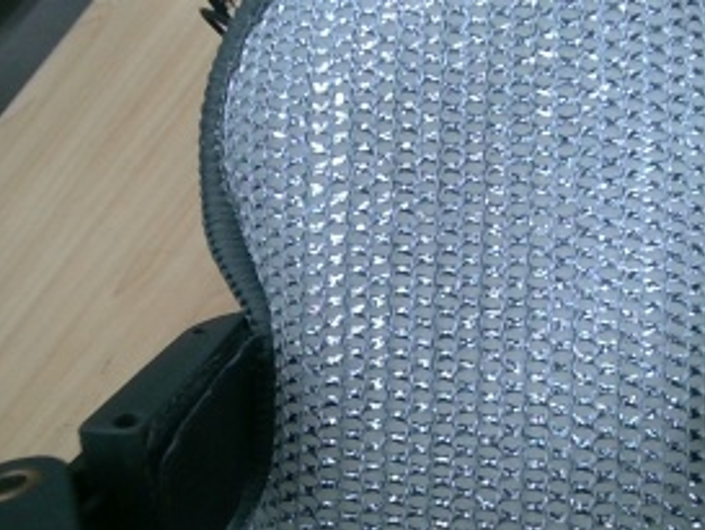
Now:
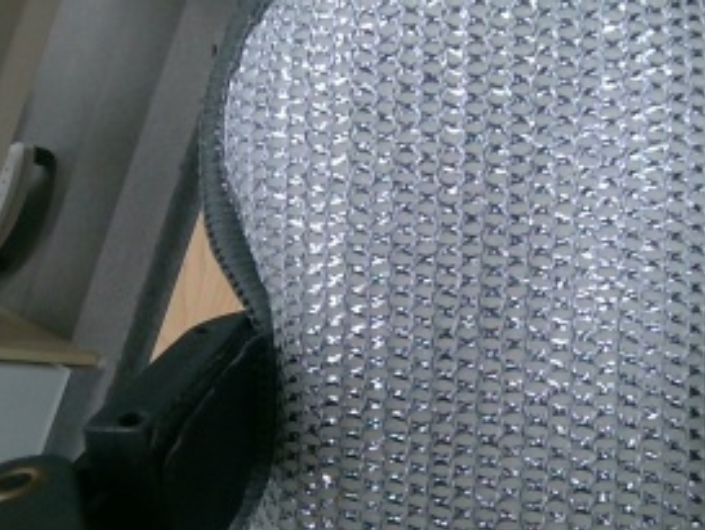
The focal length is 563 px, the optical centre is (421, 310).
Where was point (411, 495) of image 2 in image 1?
moved
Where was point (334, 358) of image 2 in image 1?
moved
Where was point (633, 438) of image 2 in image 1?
moved
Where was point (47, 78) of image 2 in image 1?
out of view
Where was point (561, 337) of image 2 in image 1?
moved
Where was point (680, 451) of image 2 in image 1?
moved
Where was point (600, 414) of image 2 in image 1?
moved
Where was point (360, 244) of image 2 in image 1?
moved
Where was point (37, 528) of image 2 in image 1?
on the gripper
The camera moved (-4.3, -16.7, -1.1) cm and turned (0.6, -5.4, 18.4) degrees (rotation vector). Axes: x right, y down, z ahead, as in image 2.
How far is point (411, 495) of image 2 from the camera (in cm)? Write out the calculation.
Same point in image 1: it moved, so can't triangulate
Estimated depth ≈ 8.2 cm
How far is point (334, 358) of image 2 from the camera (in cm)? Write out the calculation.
Same point in image 1: it moved, so can't triangulate
Estimated depth ≈ 8.3 cm
